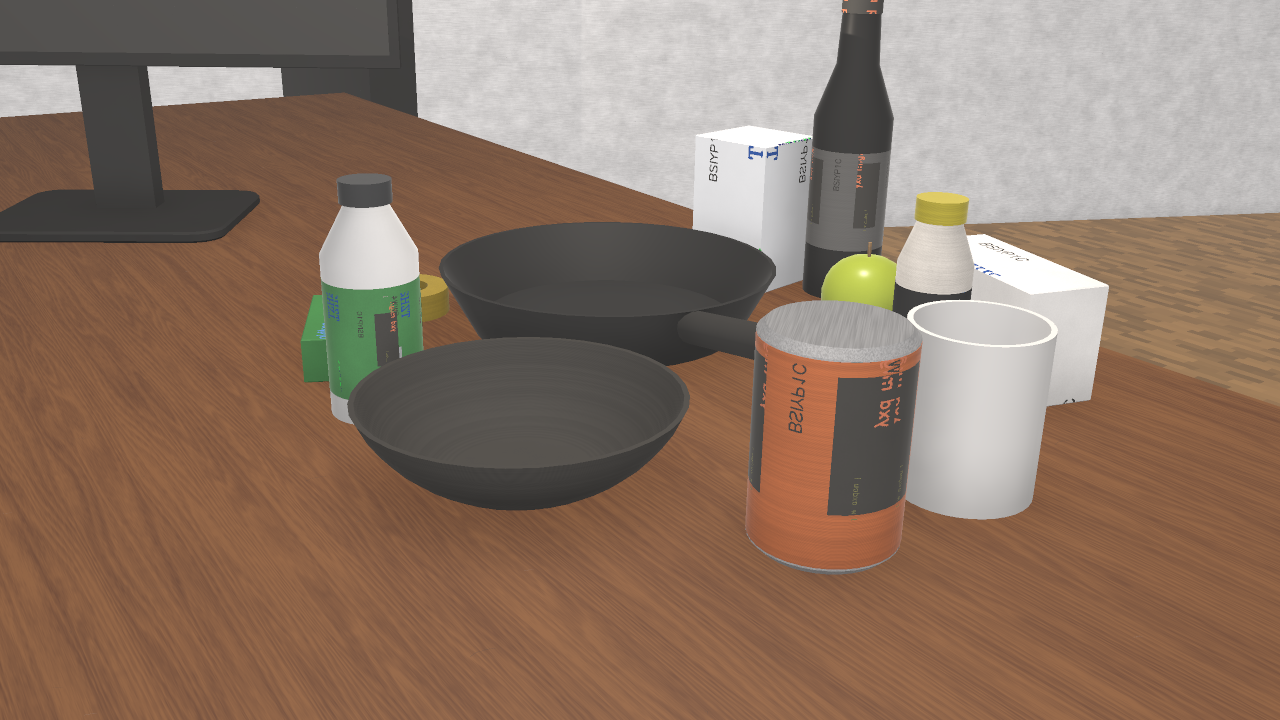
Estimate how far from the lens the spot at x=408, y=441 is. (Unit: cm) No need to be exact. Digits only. 63
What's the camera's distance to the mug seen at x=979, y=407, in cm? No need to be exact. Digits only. 57
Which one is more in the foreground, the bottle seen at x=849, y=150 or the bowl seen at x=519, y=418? bowl
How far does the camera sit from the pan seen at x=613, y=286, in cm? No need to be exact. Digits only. 93
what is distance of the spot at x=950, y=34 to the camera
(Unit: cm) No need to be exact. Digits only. 378
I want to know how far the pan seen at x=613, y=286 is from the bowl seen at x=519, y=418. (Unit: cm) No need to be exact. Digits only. 28
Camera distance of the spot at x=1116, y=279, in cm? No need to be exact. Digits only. 344
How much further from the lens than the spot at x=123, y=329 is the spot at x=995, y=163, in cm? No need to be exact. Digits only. 313
